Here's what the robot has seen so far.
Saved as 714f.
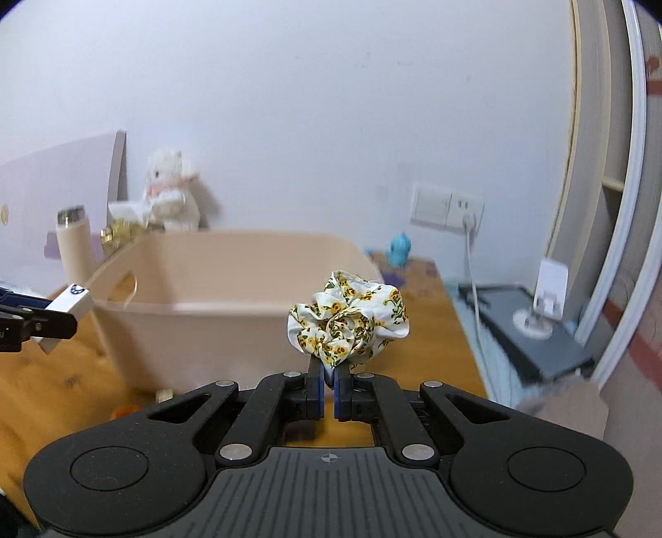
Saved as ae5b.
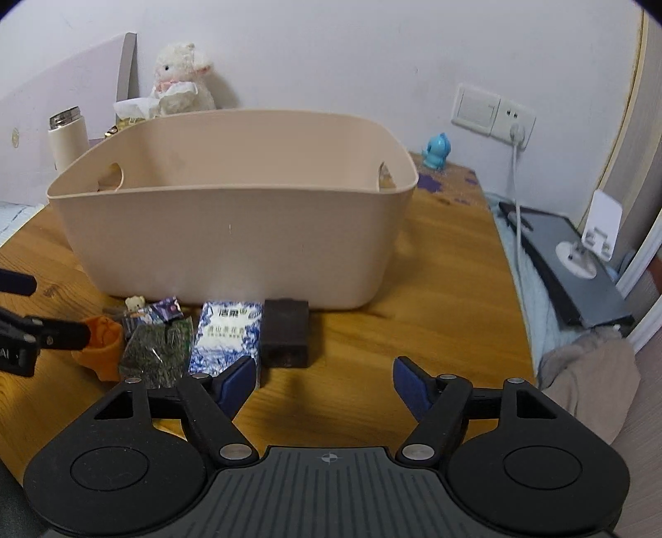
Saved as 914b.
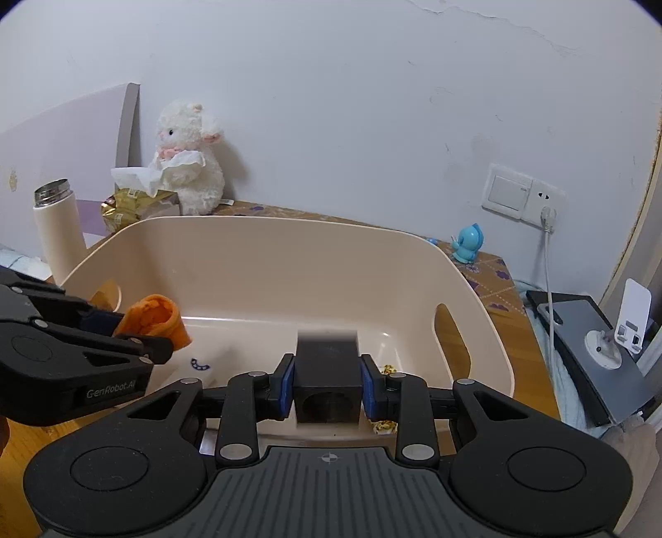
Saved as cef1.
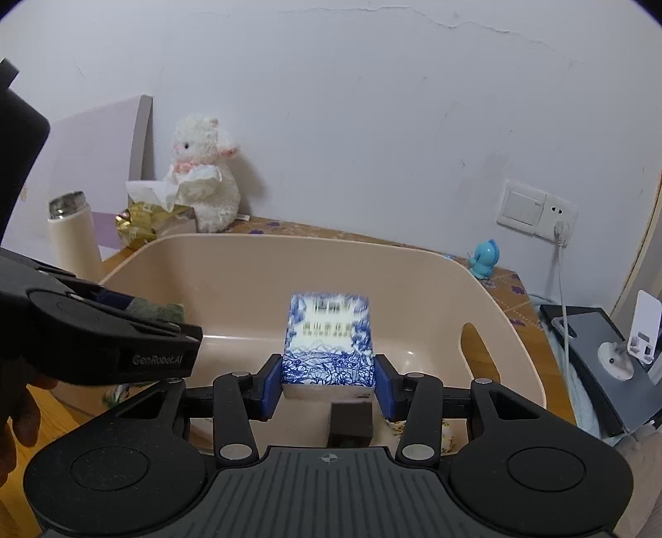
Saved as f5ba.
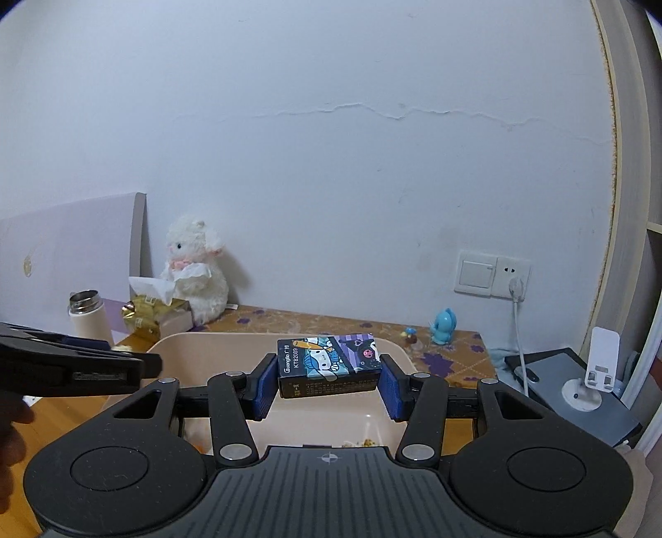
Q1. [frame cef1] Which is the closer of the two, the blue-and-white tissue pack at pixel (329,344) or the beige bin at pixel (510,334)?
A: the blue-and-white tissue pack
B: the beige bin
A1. A

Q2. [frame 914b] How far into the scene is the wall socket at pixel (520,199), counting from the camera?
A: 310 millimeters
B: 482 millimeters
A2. B

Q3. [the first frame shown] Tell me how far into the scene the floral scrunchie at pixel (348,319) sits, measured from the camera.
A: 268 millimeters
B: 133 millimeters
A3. B

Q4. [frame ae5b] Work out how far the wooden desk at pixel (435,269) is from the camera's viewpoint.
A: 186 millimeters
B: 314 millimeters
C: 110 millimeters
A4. B

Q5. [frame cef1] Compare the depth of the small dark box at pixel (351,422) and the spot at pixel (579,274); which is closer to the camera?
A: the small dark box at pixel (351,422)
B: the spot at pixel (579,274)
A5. A

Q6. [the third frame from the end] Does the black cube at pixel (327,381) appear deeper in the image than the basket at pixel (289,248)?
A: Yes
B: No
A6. B

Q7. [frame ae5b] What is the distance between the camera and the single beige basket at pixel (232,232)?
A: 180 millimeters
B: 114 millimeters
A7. A

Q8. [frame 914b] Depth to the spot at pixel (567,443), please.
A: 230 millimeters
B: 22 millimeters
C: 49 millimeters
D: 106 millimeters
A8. C

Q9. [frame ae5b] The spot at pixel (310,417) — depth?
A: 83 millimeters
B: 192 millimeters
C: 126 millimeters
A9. B

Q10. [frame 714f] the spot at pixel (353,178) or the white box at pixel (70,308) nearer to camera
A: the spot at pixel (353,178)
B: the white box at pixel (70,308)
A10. B

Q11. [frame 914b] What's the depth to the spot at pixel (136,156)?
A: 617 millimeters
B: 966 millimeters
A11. A

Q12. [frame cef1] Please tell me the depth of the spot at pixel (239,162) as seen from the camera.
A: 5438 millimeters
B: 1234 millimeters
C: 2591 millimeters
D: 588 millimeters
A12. D

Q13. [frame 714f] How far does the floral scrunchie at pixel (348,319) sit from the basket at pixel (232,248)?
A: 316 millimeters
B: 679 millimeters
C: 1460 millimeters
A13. A

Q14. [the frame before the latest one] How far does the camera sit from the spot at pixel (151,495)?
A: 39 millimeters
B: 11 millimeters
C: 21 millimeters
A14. A

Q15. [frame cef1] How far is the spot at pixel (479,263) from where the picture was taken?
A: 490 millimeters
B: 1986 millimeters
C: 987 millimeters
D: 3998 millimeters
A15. A

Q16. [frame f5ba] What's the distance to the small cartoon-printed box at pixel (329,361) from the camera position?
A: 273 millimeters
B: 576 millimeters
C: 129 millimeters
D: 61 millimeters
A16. C

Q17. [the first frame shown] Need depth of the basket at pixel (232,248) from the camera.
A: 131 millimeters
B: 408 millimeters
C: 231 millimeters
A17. B

